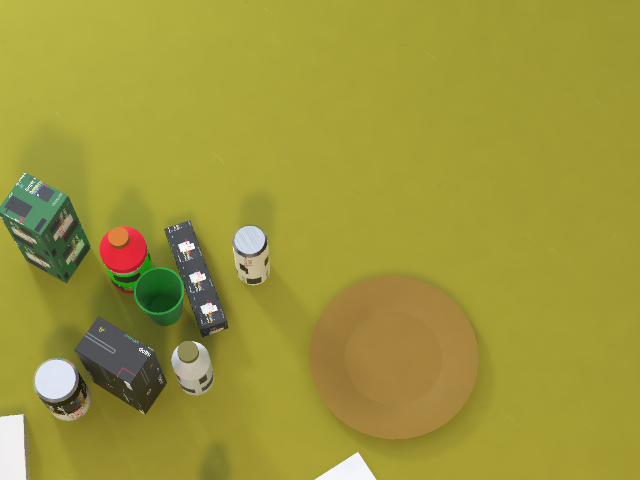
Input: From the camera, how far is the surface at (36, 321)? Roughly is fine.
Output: Roughly 2.0 meters
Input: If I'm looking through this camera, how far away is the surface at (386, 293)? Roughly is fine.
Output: Roughly 2.0 meters
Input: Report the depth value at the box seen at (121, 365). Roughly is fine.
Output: Roughly 1.8 meters
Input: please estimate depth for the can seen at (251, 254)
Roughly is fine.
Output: Roughly 1.9 meters
